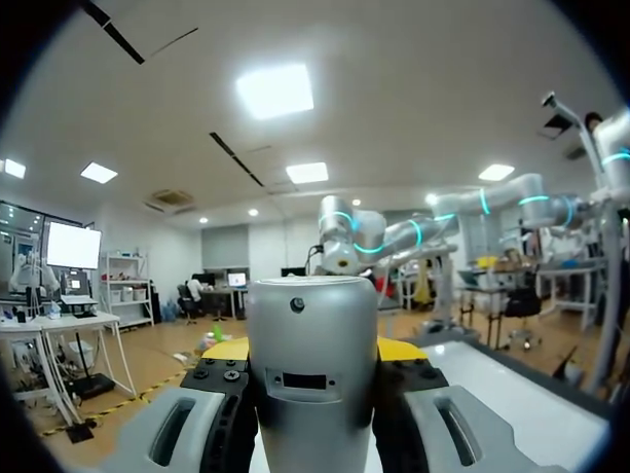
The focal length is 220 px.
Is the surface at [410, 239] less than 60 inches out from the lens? yes
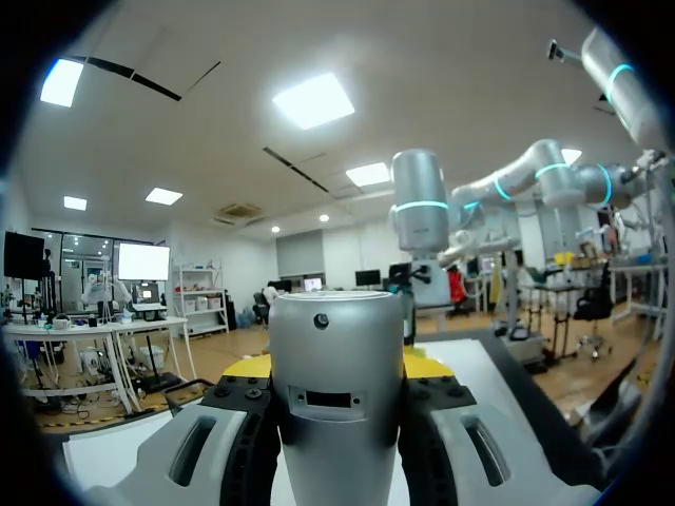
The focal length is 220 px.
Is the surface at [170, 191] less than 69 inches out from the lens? no
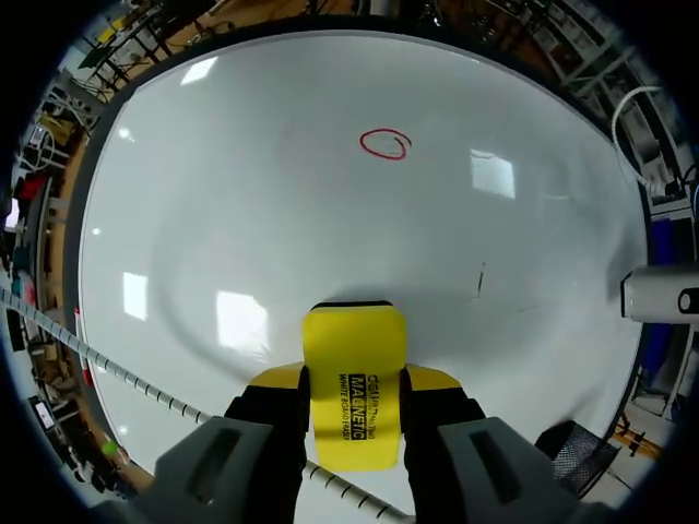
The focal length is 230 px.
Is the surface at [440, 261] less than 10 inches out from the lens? yes
